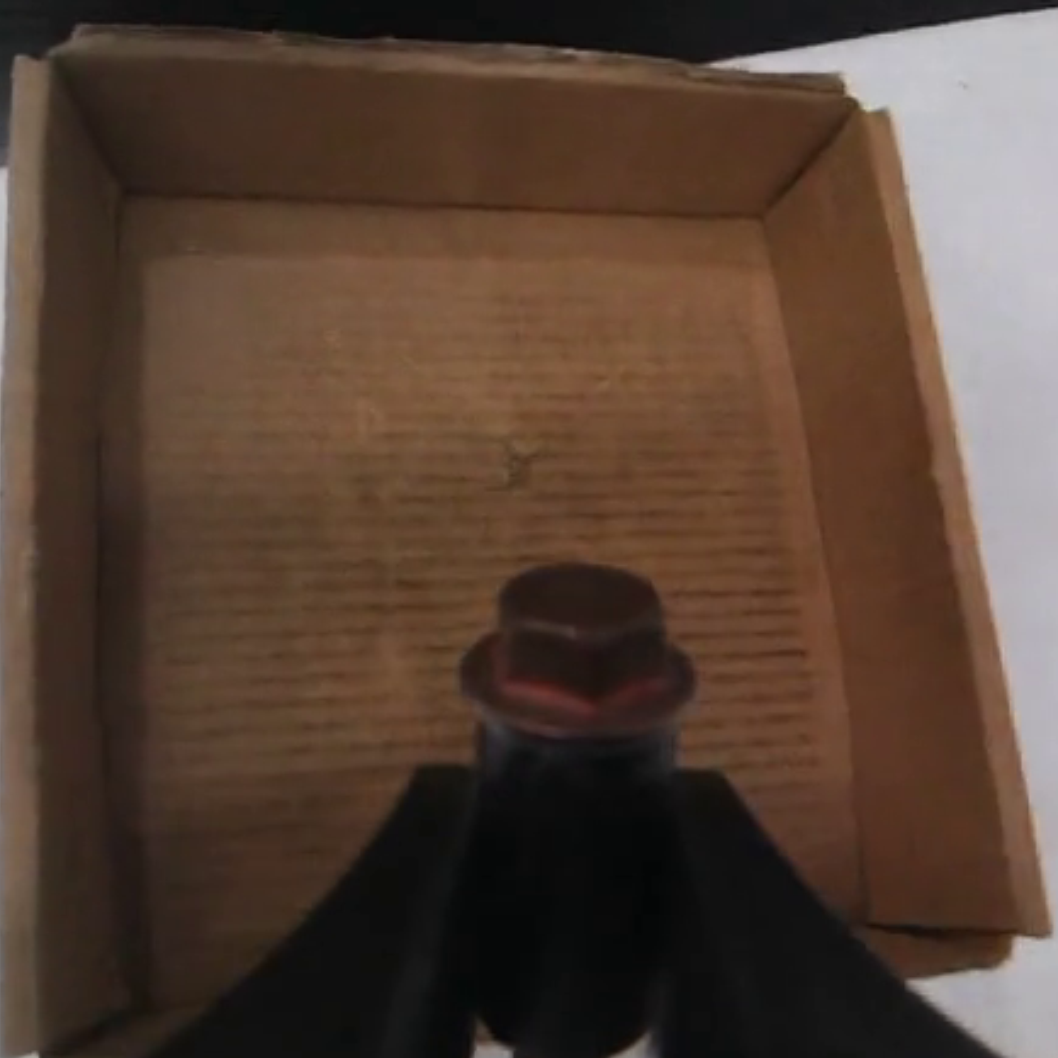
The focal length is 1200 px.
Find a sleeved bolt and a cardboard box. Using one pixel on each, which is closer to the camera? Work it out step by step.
Sleeved bolt: at (577, 653), depth ≈ 9.7 cm
Cardboard box: at (64, 487), depth ≈ 19.2 cm
Depths: 9.7 < 19.2
Closer: sleeved bolt
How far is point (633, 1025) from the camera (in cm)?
11.0
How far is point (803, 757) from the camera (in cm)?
22.9
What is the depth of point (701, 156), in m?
0.237
